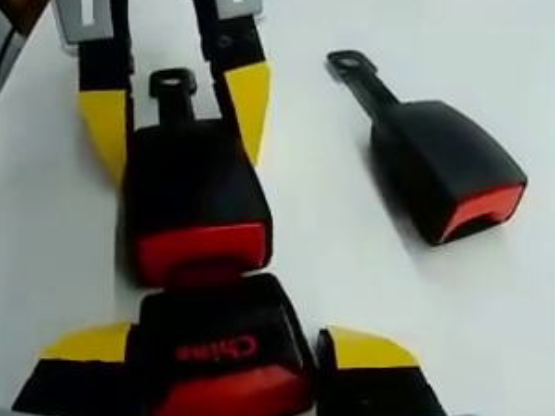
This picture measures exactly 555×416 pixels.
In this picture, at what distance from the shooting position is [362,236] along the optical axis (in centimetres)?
16.1

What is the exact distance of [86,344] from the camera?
0.089m

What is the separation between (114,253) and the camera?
14.9cm

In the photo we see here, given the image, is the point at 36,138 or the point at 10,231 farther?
the point at 36,138

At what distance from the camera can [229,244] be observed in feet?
0.417

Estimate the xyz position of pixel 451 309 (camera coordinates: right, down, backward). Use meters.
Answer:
(0.069, 0.040, -0.139)

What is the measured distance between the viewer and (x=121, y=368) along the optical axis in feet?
0.271

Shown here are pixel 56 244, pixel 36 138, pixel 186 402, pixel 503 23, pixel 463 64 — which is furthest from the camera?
pixel 503 23

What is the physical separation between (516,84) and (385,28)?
116 mm

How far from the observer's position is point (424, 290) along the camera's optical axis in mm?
145

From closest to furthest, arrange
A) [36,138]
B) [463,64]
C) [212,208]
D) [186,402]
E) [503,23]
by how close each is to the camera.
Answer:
[186,402] < [212,208] < [36,138] < [463,64] < [503,23]

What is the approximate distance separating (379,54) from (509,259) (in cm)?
17.0

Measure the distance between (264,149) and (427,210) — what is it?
3.30 inches

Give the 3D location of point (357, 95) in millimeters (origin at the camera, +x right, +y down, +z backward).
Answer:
(48, -65, -222)

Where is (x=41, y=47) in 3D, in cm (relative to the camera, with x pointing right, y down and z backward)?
(-19.1, -13.0, -26.0)

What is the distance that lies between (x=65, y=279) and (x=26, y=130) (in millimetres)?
112

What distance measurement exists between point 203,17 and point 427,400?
6.71 inches

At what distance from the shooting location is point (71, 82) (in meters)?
0.227

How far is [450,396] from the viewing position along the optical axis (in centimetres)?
11.8

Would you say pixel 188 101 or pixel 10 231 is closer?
pixel 10 231

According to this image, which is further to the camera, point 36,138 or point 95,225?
point 36,138

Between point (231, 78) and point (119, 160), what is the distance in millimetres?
60

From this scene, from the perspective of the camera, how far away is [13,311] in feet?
0.417
